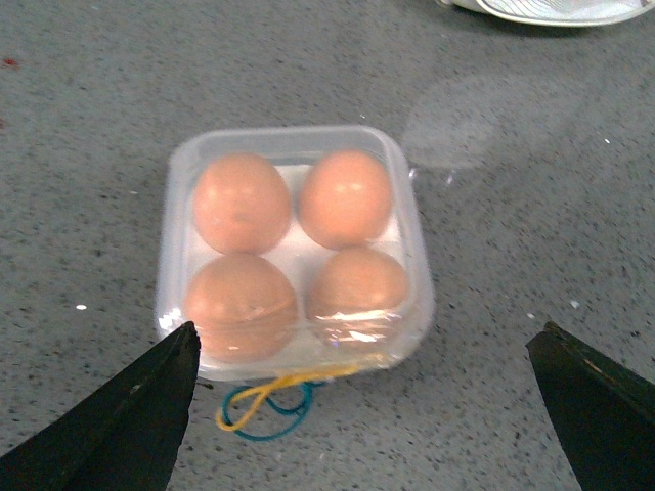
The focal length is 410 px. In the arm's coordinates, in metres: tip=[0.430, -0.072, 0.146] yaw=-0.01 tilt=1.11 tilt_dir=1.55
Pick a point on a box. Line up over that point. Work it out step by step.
Box: at (189, 258)
Spot straight below the gripper: (334, 416)
Error right in the image ≈ -0.056 m
Error up in the image ≈ 0.039 m
Image right, in the arm's axes = (cos(yaw), sin(yaw)) = (cos(-0.01), sin(-0.01)) = (1.000, -0.010)
Image up, in the arm's axes = (-sin(yaw), cos(yaw)) = (0.010, 1.000)
Move = error right * image right + error up * image up = -0.056 * (1.000, -0.010) + 0.039 * (0.010, 1.000) = (-0.056, 0.040) m
Goal = tip + move = (0.430, -0.072) + (-0.056, 0.040) = (0.374, -0.032) m
Distance to move = sqrt((-0.056)^2 + 0.040^2) = 0.069 m
Lined up already (within 0.02 m)? 0.069 >= 0.02, so no
